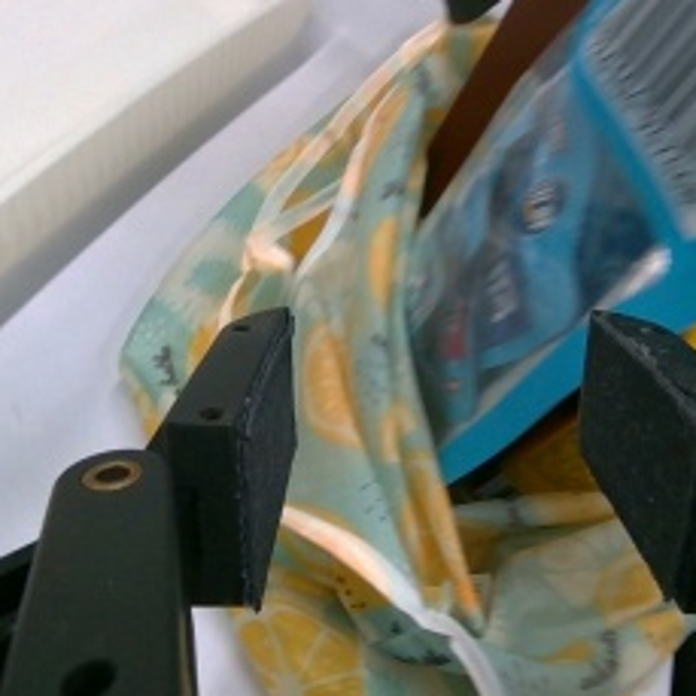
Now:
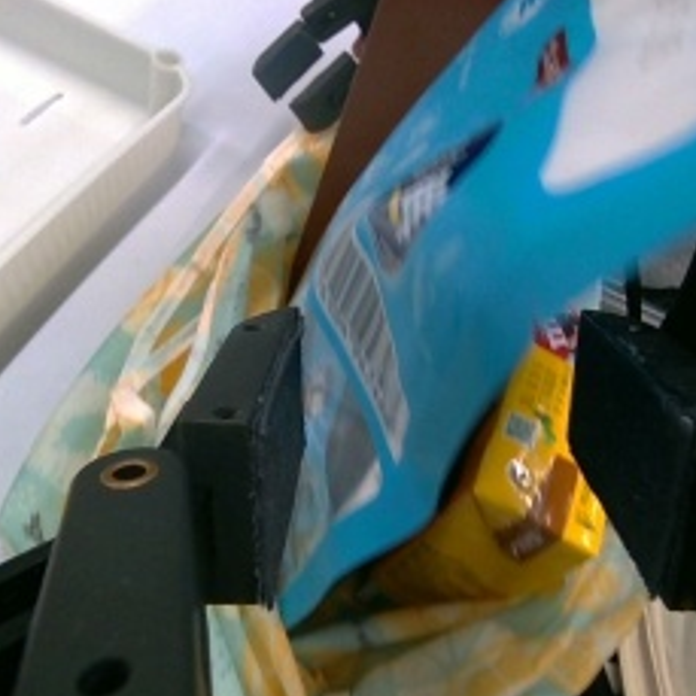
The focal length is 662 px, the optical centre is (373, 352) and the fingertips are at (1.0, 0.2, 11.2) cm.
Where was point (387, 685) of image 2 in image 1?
[534, 568]
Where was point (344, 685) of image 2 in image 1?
[484, 568]
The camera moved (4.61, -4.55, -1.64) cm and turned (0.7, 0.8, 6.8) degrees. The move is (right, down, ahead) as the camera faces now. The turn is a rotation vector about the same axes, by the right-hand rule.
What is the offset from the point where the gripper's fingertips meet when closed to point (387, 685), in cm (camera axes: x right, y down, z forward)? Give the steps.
Same point in image 1: (534, 568)
Lens distortion: small
Without the rotation = (534, 568) rotated by (-0.7, -0.8, -6.8) degrees = (550, 556)
Shift in x = 550 − 387 = 163 px
Pixels from centre = 550 − 373 = 177 px
Depth = (focal length × move right − pixels from centre × move ahead) ÷ shift = (662 × 4.61 − 177 × (-1.64)) ÷ 163 = (3051.82 − (-290.28)) ÷ 163 = 3342.1 ÷ 163 = 20.5 cm
Right of the camera = (x − centre x) × depth ÷ focal length = (387 − 373) × 20.5 ÷ 662 = 0.4 cm
Down from the camera = (y − centre y) × depth ÷ focal length = (685 − 352) × 20.5 ÷ 662 = 10.3 cm
From the fingertips = (right, down, depth) − fingertips = (0.4, 10.3, 20.5) − (1.0, 0.2, 11.2) = (-0.6, 10.1, 9.3) cm
If I closed now, would that point be between the fingertips? no
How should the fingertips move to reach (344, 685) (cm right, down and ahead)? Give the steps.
Same point in image 1: (484, 568)
Lens distortion: small
Without the rotation = (484, 568) rotated by (-0.7, -0.8, -6.8) degrees = (500, 562)
Shift in x = 500 − 344 = 156 px
Pixels from centre = 500 − 373 = 127 px
Depth = (focal length × move right − pixels from centre × move ahead) ÷ shift = (662 × 4.61 − 127 × (-1.64)) ÷ 156 = (3051.82 − (-208.28)) ÷ 156 = 3260.1 ÷ 156 = 20.9 cm
Right of the camera = (x − centre x) × depth ÷ focal length = (344 − 373) × 20.9 ÷ 662 = -0.9 cm
Down from the camera = (y − centre y) × depth ÷ focal length = (685 − 352) × 20.9 ÷ 662 = 10.5 cm
From the fingertips = (right, down, depth) − fingertips = (-0.9, 10.5, 20.9) − (1.0, 0.2, 11.2) = (-1.9, 10.3, 9.7) cm
If I closed now, would that point be between the fingertips? no
